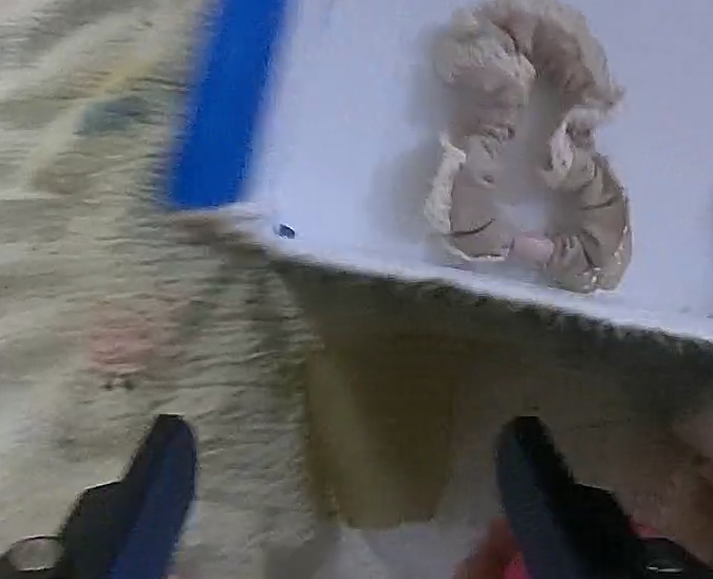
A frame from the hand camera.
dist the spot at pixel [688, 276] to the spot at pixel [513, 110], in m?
The distance is about 0.074 m.

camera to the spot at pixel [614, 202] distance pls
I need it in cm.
Roughly 16.1 cm.

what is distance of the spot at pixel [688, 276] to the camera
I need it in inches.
The spot at pixel [688, 276] sits about 6.9 in away.

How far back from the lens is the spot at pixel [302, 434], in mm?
Looks like 154 mm.

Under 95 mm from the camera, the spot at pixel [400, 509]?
no

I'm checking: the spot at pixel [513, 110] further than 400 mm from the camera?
no

